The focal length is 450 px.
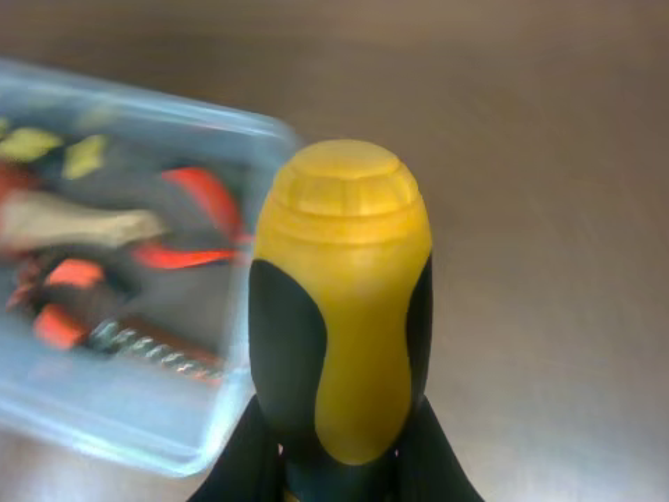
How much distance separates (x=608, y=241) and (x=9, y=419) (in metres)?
0.462

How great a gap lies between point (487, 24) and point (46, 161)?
1.119 feet

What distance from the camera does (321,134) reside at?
32.4 cm

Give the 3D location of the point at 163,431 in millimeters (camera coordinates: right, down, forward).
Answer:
(-126, 133, 334)

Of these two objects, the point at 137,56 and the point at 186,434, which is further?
the point at 137,56

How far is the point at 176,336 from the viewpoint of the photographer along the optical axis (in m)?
0.336

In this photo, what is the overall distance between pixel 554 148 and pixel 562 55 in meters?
0.063

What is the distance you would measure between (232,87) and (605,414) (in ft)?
1.112

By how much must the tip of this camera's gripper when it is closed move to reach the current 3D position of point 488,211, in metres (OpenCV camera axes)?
(0.102, -0.061, 0.205)

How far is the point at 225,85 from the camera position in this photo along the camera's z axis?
34.0 cm

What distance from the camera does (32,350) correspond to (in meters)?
0.358

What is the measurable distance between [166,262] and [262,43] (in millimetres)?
178

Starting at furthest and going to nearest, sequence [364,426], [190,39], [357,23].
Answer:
1. [190,39]
2. [357,23]
3. [364,426]

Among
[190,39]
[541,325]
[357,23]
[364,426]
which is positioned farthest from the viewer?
[190,39]

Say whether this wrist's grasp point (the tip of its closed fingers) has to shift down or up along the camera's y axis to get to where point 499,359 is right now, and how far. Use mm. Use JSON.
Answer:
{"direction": "down", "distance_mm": 36}

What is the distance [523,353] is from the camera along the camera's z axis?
0.292 metres

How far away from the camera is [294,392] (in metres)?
0.071

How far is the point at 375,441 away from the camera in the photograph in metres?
0.073

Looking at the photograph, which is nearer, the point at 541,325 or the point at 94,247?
the point at 541,325

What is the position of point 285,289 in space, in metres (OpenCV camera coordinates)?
(-0.008, 0.006, 0.070)

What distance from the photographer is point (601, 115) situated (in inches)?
11.43

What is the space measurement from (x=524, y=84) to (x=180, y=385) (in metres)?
0.321

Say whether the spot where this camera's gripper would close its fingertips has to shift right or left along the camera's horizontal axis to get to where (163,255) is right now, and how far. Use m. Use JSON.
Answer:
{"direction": "left", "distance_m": 0.126}

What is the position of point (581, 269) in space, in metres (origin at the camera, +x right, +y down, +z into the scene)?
(0.158, 0.012, 0.288)

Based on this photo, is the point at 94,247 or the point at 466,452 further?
the point at 94,247

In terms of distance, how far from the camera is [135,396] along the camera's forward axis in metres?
0.340

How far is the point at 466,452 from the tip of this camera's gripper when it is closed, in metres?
0.238
